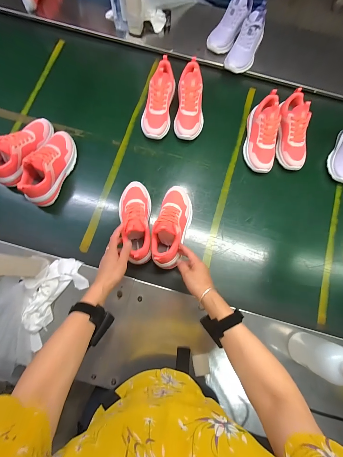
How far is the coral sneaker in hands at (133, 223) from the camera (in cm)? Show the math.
Edges: (135, 181), (135, 264)
Actual size across the line of sight ≈ 22.2 cm
Size in pixels = 264 - 181 = 83 px
Focal length ≈ 220 px
Distance from the camera = focal length × actual size / size in pixels = 220 × 22.2 / 83 = 58.8 cm
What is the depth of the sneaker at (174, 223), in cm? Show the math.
Edges: (184, 188), (157, 266)
Actual size across the line of sight ≈ 22.1 cm
Size in pixels = √((184 - 157)² + (266 - 188)²) = 83 px
Distance from the camera = focal length × actual size / size in pixels = 220 × 22.1 / 83 = 58.6 cm
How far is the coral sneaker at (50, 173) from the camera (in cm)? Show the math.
Edges: (67, 132), (29, 201)
Actual size across the line of sight ≈ 22.5 cm
Size in pixels = √((67 - 29)² + (201 - 132)²) = 79 px
Distance from the camera = focal length × actual size / size in pixels = 220 × 22.5 / 79 = 62.7 cm
